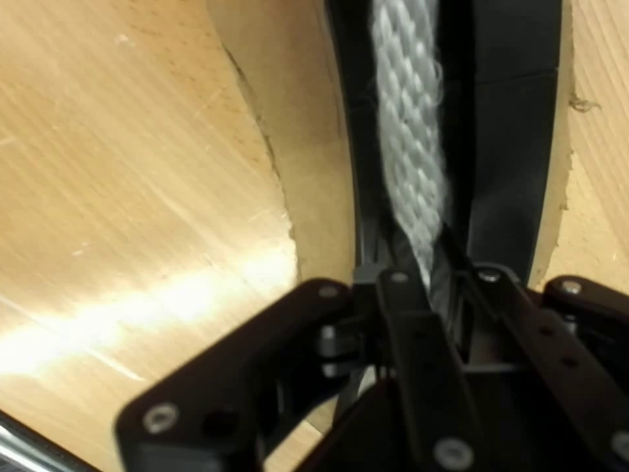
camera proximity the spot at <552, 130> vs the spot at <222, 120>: the spot at <552, 130>
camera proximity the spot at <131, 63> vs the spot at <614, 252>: the spot at <131, 63>
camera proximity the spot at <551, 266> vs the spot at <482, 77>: the spot at <482, 77>
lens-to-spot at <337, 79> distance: 6.0 inches
